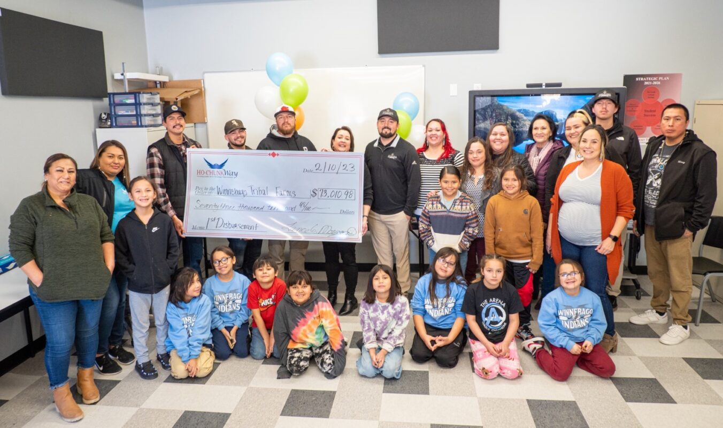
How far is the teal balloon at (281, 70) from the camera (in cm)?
442.2
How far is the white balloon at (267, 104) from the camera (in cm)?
440.2
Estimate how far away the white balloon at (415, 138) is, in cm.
446.5
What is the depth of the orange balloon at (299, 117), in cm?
452.7
